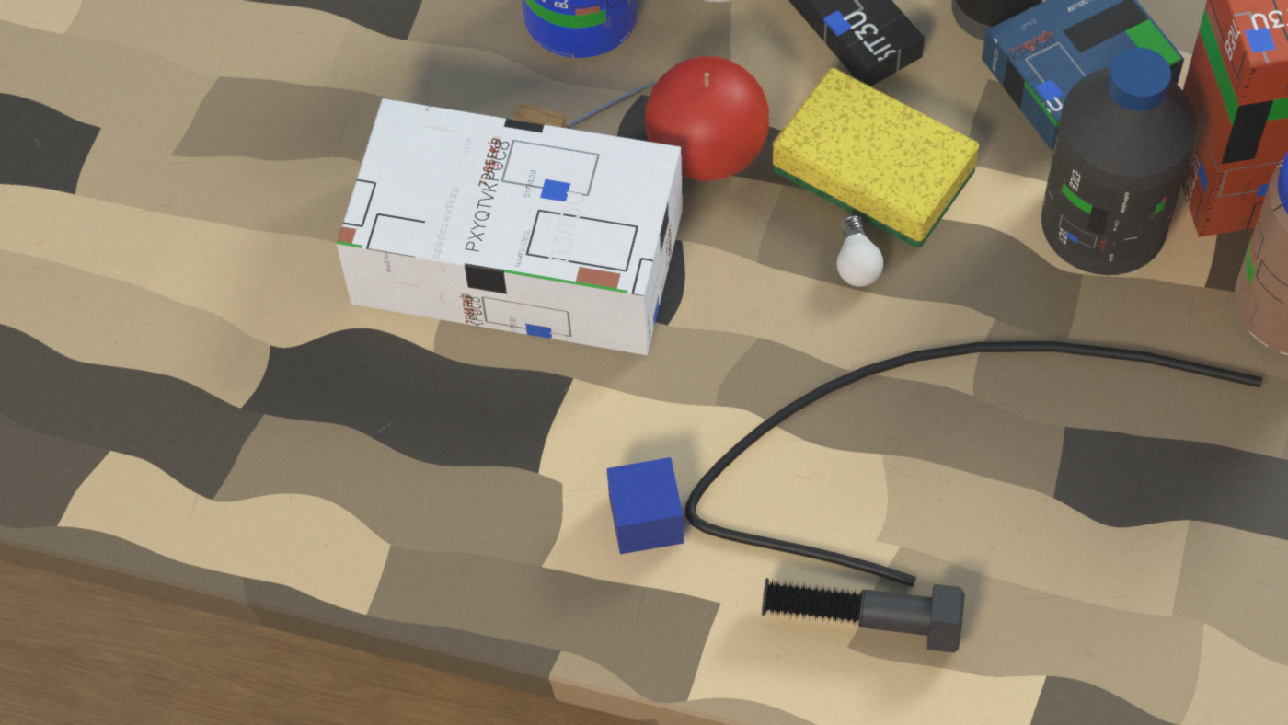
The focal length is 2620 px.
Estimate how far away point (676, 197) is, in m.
1.408
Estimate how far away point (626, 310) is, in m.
1.362
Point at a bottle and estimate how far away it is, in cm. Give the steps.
Location: (1118, 165)
Edges: (1054, 144), (1183, 176)
Size in the image = sqrt((1183 - 1054)^2 + (176 - 144)^2) = 133 px
Actual size: about 6.8 cm
Depth = focal length * actual size / size in the image = 2620 * 6.8 / 133 = 134.0 cm
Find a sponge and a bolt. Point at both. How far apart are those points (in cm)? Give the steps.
Sponge: at (875, 157), depth: about 142.4 cm
Bolt: at (877, 610), depth: about 129.9 cm
Gap in the image plane: about 23.5 cm
Depth gap = 142.4 - 129.9 = 12.5 cm
Total distance = sqrt(gap in the image plane^2 + depth gap^2) = sqrt(23.5^2 + 12.5^2) = 26.6 cm
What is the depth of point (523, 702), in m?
2.077
